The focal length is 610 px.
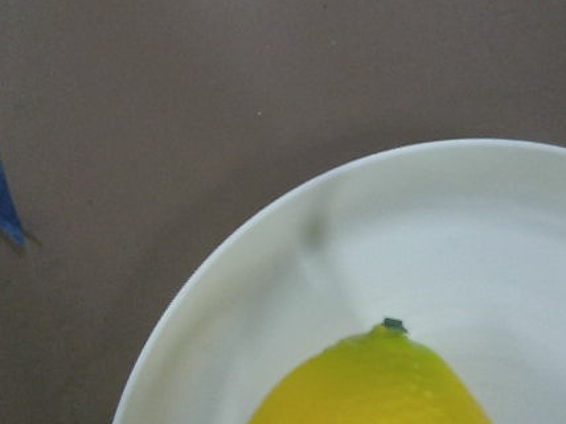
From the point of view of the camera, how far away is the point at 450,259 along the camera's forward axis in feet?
0.533

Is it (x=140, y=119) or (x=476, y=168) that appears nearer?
(x=476, y=168)

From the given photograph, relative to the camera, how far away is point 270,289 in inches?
6.31

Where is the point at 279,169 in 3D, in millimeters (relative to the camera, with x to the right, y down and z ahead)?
(-1, -12, 172)

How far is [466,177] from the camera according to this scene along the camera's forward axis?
157 millimetres

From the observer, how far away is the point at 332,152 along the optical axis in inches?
6.77

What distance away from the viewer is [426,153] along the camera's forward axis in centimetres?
15.4

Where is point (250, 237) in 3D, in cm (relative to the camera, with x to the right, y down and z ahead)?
(-0.8, 0.6, 15.4)

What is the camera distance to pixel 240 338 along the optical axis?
0.524 feet

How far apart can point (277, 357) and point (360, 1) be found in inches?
4.04

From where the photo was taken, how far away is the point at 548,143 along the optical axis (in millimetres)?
169

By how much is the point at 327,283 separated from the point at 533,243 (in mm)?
55

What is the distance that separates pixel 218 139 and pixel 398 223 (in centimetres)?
5.6

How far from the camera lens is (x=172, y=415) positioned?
0.510 feet

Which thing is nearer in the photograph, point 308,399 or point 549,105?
point 308,399

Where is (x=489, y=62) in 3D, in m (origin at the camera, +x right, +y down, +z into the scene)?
(0.059, -0.043, 0.171)

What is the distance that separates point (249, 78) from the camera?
175 mm

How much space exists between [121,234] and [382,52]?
9.0cm

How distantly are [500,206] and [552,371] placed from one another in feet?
0.146

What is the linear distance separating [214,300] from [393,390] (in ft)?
0.158
